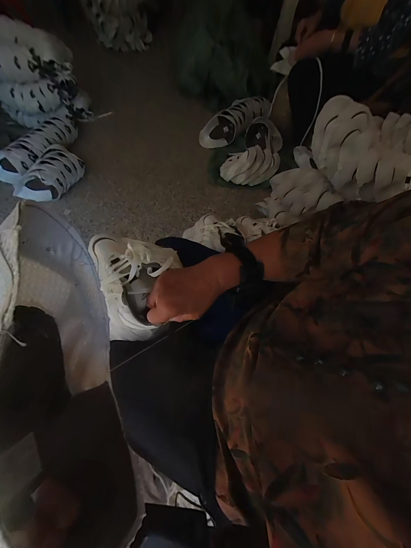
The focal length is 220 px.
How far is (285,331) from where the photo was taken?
0.834 ft

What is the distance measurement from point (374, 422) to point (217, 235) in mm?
628

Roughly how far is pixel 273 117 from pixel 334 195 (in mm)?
778

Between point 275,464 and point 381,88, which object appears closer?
point 275,464

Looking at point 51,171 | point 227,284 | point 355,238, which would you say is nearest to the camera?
point 355,238

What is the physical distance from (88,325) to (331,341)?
0.755ft

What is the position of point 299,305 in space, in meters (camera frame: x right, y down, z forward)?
(0.111, 0.037, 0.261)

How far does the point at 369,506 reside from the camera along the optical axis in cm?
13.0

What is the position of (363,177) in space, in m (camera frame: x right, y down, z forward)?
(0.388, -0.238, 0.544)

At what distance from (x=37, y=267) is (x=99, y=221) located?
0.988m

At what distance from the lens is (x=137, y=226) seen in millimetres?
1031

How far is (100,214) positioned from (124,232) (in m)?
0.175

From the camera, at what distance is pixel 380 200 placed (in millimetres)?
577

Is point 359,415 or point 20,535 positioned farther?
point 359,415

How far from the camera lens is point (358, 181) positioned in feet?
1.805

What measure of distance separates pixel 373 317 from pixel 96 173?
4.447 feet

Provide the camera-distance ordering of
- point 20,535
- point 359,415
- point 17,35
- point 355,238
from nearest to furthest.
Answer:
1. point 20,535
2. point 359,415
3. point 355,238
4. point 17,35

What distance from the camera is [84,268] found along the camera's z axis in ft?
0.635

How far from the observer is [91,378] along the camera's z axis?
20.7cm

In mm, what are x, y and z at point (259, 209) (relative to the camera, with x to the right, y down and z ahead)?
(268, -318, 1099)

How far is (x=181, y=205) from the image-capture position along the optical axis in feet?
3.618

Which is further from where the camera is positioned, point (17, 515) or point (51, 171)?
point (51, 171)

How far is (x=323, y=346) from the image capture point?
0.219 metres
